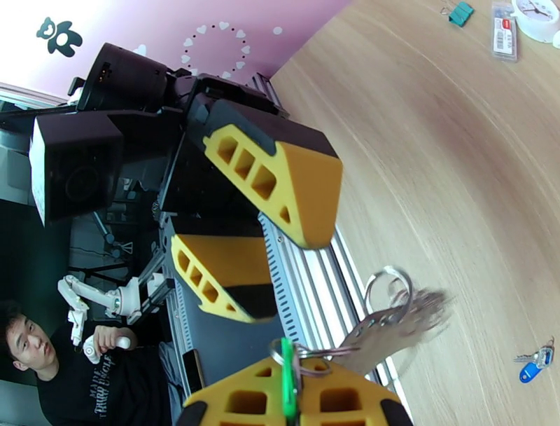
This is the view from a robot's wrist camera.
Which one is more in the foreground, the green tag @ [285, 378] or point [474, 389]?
The green tag @ [285, 378].

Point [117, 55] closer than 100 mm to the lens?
No.

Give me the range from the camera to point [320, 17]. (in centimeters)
Approximately 59.6 cm.

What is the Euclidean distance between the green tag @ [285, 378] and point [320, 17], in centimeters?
Approximately 76.4 cm.

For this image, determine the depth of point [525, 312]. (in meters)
Approximately 0.230 m.

